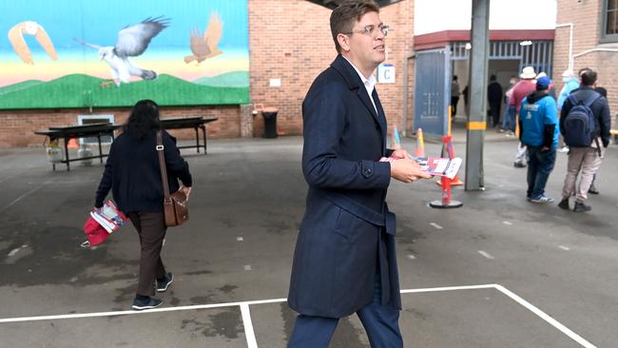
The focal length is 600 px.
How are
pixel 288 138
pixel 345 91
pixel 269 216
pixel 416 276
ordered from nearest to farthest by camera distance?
pixel 345 91
pixel 416 276
pixel 269 216
pixel 288 138

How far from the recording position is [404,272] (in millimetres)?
5836

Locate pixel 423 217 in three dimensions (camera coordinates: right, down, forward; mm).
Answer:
(1564, 590, 8219)

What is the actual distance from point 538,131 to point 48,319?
686 centimetres

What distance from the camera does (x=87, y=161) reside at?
14391 millimetres

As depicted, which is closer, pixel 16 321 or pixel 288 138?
pixel 16 321

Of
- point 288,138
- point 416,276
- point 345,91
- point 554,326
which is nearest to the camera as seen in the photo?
point 345,91

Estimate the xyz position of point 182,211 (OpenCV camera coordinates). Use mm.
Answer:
(-1042, 308, 4941)

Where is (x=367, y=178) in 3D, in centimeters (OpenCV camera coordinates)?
(25, 2, 259)

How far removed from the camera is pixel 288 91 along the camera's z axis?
1948cm

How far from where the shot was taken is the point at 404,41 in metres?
19.5

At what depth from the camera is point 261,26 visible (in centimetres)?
1892

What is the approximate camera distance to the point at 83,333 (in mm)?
4512

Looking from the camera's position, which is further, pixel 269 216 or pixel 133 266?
pixel 269 216

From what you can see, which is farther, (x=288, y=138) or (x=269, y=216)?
(x=288, y=138)

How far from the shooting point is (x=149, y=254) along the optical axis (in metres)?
4.95

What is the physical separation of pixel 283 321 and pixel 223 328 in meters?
0.46

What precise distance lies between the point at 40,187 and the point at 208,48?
8921mm

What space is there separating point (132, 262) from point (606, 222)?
5897 mm

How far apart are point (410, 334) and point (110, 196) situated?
7.26m

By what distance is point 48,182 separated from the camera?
11.7 m

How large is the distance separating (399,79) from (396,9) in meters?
2.25

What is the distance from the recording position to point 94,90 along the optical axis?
1828cm
